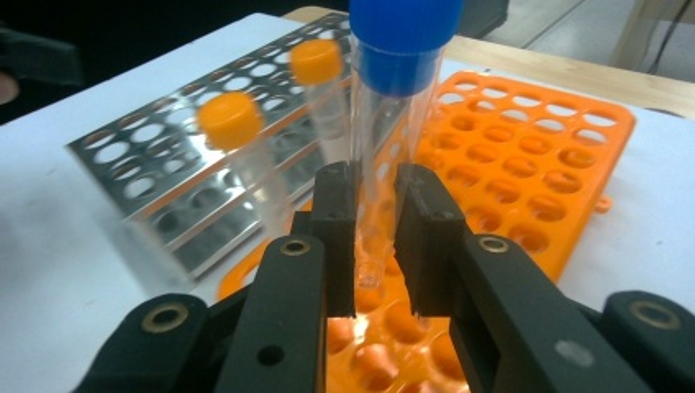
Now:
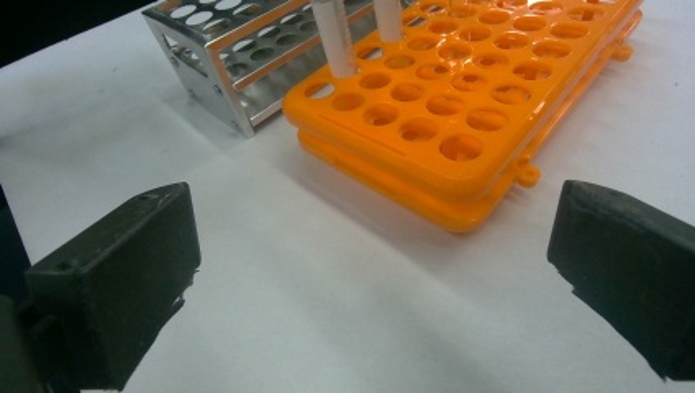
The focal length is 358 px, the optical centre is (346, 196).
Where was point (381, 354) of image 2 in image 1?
out of view
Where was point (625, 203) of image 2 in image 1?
on the gripper
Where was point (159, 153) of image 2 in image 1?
[83, 306]
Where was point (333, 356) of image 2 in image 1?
out of view
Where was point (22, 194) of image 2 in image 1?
out of view
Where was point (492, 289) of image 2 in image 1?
out of view
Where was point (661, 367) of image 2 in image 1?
on the gripper
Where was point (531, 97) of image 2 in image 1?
hidden
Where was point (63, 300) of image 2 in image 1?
on the gripper
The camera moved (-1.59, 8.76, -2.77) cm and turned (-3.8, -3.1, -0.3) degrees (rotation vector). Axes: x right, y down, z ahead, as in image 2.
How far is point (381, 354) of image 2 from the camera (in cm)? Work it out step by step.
Same point in image 1: out of view, so can't triangulate
Depth by eye ≈ 15.1 cm
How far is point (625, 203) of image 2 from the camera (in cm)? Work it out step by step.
Same point in image 1: it moves with the camera, so can't triangulate
Depth by eye ≈ 6.6 cm
